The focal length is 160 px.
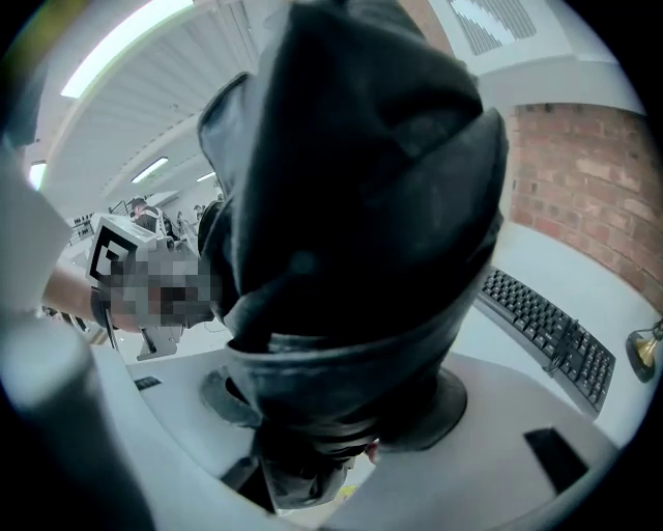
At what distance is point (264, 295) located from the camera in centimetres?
8.9

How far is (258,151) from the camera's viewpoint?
0.062m

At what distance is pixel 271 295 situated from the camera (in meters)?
0.088
